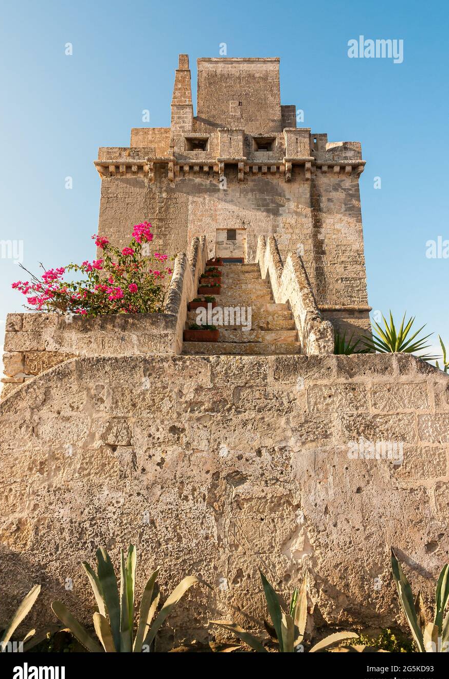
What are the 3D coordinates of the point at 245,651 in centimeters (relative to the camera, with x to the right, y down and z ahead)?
(12, 186, 263)

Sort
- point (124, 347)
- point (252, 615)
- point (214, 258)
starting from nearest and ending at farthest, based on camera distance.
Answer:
1. point (252, 615)
2. point (124, 347)
3. point (214, 258)

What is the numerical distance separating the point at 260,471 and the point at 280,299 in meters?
4.29

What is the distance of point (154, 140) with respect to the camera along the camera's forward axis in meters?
15.8

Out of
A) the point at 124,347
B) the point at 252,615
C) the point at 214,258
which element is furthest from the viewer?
the point at 214,258

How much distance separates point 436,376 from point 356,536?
124 cm

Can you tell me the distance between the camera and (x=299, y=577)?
287 cm

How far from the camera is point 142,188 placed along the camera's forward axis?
45.8 feet

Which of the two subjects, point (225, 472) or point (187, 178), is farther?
point (187, 178)

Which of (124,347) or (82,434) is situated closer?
(82,434)

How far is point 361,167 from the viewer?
13841 mm

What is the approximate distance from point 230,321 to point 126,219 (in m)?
9.07

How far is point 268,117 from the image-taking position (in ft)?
51.1

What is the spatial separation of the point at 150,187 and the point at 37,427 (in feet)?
39.8

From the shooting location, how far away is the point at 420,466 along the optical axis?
303 cm

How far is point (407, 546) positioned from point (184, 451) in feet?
5.20

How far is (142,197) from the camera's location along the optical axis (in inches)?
548

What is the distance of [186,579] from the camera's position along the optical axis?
274cm

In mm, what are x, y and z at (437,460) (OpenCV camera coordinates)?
(1456, 822, 3030)

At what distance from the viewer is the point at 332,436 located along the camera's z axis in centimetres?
307

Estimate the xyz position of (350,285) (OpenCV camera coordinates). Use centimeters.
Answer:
(375, -160, 1324)

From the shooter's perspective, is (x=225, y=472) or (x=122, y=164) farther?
(x=122, y=164)
